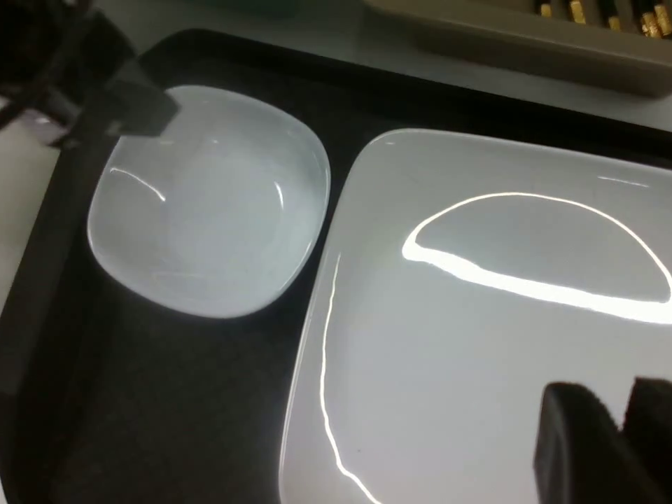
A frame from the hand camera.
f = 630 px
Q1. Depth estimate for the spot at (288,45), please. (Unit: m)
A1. around 0.41 m

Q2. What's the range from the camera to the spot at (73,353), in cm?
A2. around 37 cm

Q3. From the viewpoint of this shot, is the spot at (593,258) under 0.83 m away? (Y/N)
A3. Y

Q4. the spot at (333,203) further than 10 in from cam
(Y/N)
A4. Y

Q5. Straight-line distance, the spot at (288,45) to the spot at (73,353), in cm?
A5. around 23 cm

